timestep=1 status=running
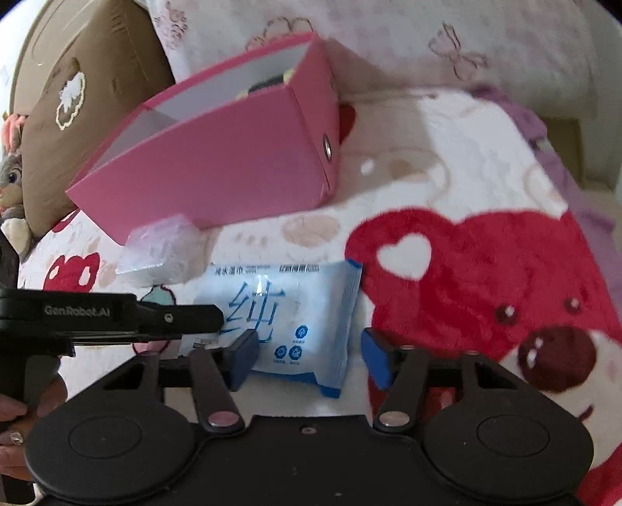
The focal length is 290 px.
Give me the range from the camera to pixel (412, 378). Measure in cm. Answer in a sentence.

Looking through the camera, pixel (412, 378) is about 7.4cm away.

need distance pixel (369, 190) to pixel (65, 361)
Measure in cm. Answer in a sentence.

Pixel (369, 190) and pixel (65, 361) sit about 37.6cm from each other.

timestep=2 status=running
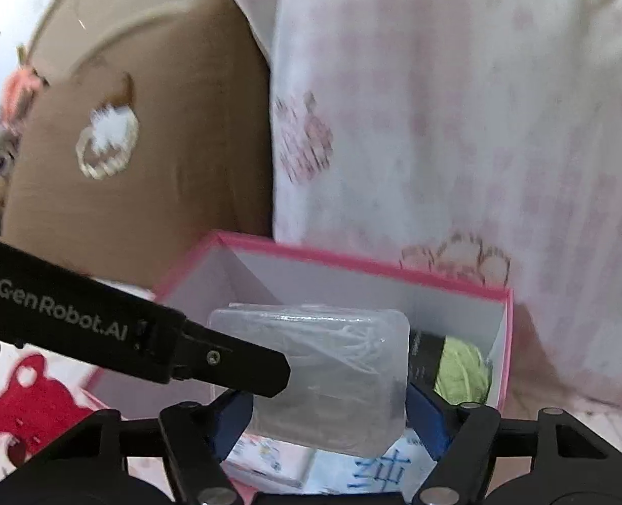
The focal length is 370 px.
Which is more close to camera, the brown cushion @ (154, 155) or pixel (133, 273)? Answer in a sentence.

Between the brown cushion @ (154, 155) and pixel (133, 273), the one that comes first in depth is the brown cushion @ (154, 155).

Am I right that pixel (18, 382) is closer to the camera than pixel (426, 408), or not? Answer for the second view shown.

No

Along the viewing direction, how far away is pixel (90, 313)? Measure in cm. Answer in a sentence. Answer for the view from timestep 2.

The range from the camera to pixel (90, 313) is 7.6cm.

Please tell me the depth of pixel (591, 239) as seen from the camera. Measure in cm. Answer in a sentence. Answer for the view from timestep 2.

The camera is separated from pixel (591, 239) by 22.2cm.

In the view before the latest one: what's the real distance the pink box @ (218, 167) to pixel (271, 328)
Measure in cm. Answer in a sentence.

From the pink box @ (218, 167) to pixel (271, 328) it is 12.9cm.

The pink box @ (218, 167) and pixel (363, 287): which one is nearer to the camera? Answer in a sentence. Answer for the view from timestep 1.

Of the pink box @ (218, 167) and pixel (363, 287), the lower depth value goes to pixel (363, 287).

